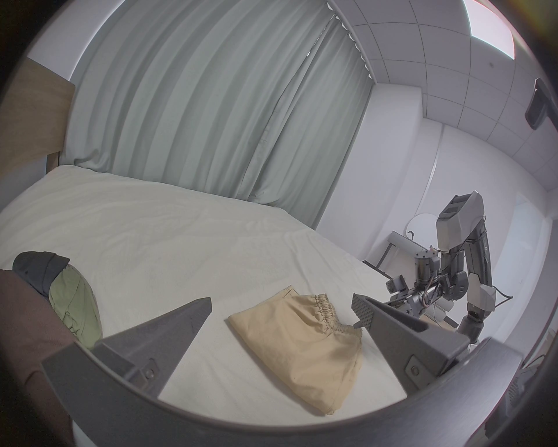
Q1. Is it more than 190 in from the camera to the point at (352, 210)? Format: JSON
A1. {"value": false}

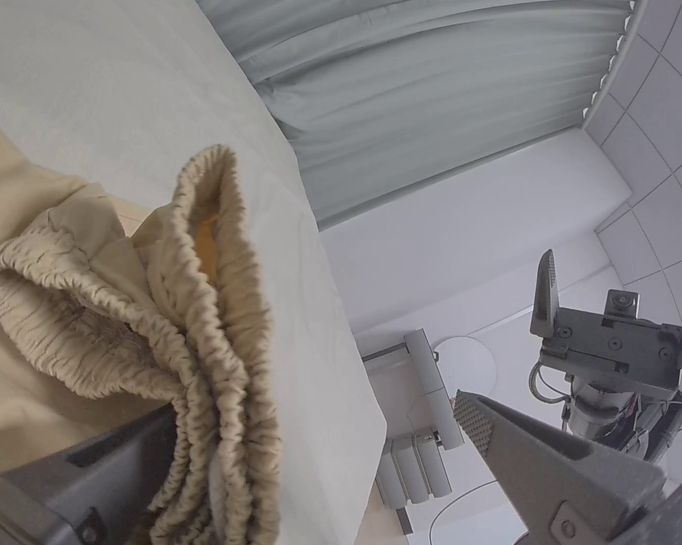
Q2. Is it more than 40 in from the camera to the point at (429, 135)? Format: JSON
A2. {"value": true}

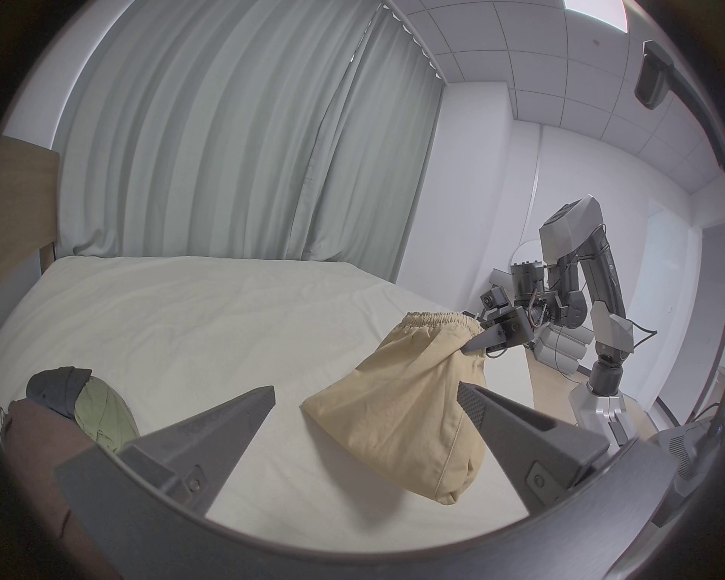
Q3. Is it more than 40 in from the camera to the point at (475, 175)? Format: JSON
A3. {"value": true}

